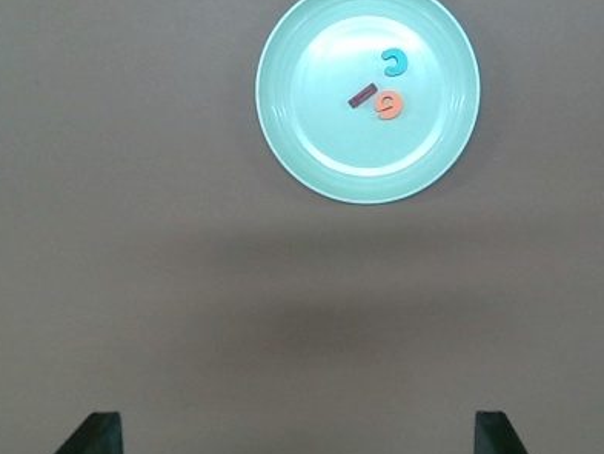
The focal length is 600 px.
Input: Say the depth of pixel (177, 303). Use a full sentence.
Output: Pixel (177, 303) appears at a camera distance of 601 millimeters.
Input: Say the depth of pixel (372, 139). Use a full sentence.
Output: Pixel (372, 139) appears at a camera distance of 543 millimeters.
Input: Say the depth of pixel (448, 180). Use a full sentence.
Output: Pixel (448, 180) appears at a camera distance of 552 millimeters.
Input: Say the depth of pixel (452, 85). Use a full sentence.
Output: Pixel (452, 85) appears at a camera distance of 521 millimeters.
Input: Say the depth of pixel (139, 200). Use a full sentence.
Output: Pixel (139, 200) appears at a camera distance of 582 millimeters.
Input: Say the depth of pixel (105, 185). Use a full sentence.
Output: Pixel (105, 185) appears at a camera distance of 581 millimeters.
